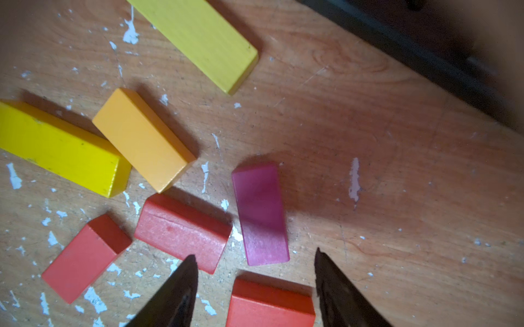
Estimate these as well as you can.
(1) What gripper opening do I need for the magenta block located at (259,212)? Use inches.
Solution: 1.1 in
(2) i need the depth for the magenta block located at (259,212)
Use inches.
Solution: 4.5 in
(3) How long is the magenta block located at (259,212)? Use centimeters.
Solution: 6.2 cm
